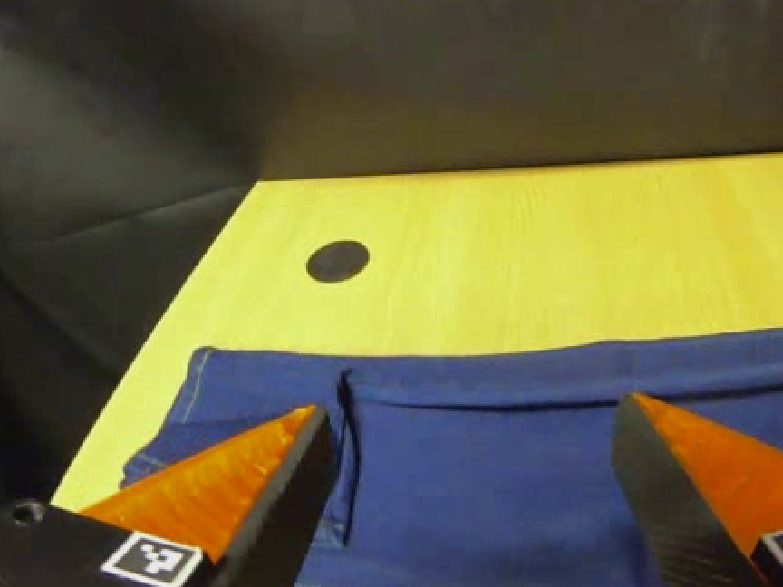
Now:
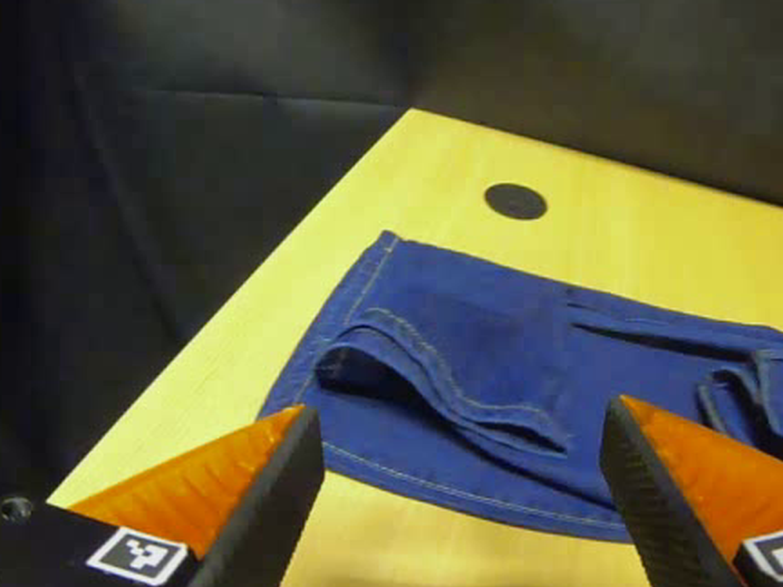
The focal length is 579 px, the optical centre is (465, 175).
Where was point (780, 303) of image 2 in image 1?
[638, 297]
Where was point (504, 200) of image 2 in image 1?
[326, 264]
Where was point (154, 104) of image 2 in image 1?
[50, 249]
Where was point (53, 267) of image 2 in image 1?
[43, 406]
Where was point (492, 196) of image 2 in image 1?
[314, 264]
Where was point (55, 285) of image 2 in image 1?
[51, 420]
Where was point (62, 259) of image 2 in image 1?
[47, 397]
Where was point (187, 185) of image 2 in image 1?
[111, 306]
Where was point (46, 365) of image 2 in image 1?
hidden
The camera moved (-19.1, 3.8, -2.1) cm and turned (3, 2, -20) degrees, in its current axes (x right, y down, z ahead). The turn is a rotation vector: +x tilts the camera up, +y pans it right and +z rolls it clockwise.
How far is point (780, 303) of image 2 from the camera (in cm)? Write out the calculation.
Match in image 1: (638, 297)
Lens distortion: too large to triangulate
Depth by eye ≈ 41.9 cm
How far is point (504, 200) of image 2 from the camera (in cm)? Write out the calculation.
Match in image 1: (326, 264)
Lens distortion: too large to triangulate
Depth by eye ≈ 49.6 cm
